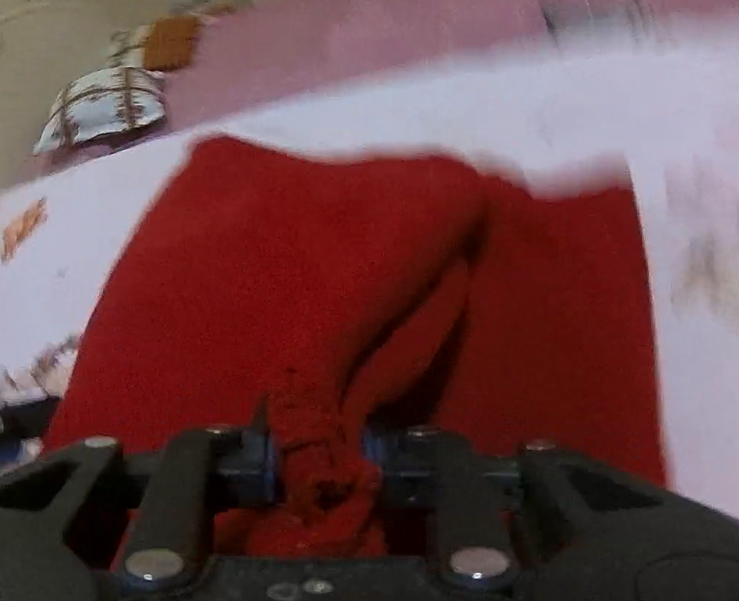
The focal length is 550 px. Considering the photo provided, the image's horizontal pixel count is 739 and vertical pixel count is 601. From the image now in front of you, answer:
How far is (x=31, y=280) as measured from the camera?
39.6 centimetres

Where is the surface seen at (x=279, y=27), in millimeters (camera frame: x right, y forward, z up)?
(-274, 1610, 868)

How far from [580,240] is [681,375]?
6.4cm

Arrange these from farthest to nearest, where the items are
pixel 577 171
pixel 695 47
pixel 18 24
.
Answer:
pixel 18 24 > pixel 695 47 > pixel 577 171

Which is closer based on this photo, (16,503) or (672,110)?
(16,503)

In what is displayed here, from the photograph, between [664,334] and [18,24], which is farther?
[18,24]

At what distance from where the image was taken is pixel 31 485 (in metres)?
0.07

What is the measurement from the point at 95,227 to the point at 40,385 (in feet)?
0.51

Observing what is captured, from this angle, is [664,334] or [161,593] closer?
[161,593]

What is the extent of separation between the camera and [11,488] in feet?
0.23

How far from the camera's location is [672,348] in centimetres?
19.2

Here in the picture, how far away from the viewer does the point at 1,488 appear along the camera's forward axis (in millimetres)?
68

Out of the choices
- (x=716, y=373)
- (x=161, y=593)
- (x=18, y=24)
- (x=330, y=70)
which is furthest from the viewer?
(x=18, y=24)

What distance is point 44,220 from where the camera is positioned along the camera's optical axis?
45.5cm

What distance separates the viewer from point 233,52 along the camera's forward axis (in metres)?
1.59

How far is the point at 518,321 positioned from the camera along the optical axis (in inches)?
6.76

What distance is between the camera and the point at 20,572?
2.05 inches

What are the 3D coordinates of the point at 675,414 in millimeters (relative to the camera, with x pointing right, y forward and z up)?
(109, 175, -40)

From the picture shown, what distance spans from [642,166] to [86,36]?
6.754 ft

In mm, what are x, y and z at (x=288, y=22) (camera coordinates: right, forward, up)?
(-249, 1618, 888)

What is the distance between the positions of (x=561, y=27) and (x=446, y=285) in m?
0.93

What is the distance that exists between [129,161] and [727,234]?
1.566 feet

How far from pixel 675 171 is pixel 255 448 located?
0.25 m
